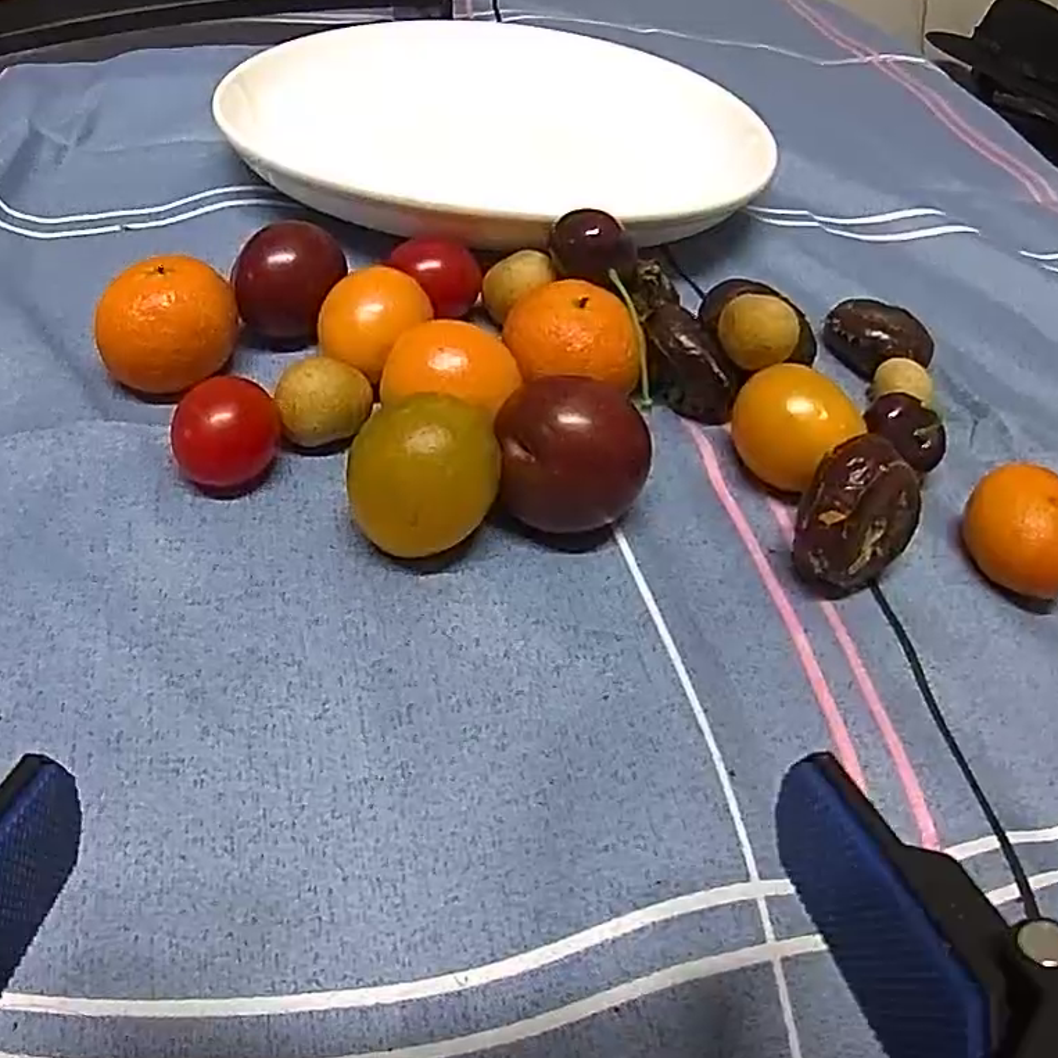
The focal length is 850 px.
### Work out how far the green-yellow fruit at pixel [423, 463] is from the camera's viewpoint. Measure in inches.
8 in

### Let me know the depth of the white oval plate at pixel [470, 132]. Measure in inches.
15 in

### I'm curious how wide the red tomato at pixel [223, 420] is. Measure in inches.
1 in

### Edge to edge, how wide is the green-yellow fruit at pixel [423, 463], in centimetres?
4 cm

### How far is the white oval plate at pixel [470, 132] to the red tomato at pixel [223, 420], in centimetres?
25 cm

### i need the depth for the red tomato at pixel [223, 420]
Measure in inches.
9 in

